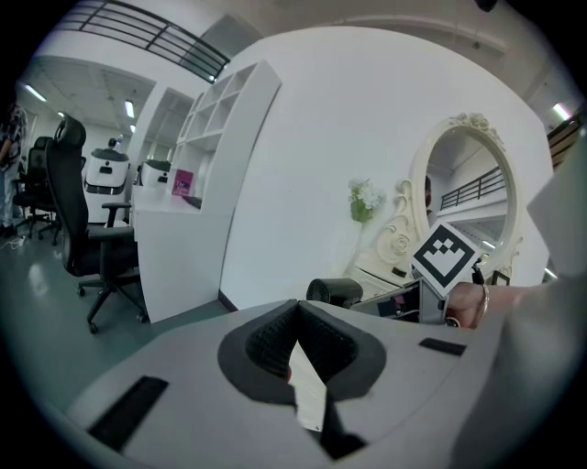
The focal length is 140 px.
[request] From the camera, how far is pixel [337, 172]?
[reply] 0.576 m
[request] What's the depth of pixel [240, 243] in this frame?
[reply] 0.895 m
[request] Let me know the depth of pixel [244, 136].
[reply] 0.761 m
